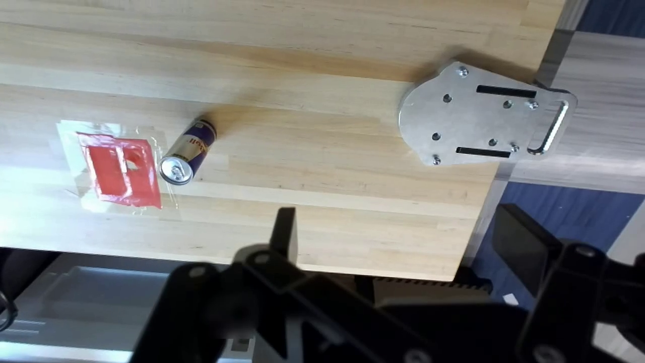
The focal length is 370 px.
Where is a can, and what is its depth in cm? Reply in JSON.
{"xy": [190, 150], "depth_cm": 54.4}
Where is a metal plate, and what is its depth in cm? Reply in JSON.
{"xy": [469, 119], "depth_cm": 61.8}
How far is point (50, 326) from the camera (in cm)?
133.7
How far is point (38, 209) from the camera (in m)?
0.745
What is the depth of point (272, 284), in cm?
10.4
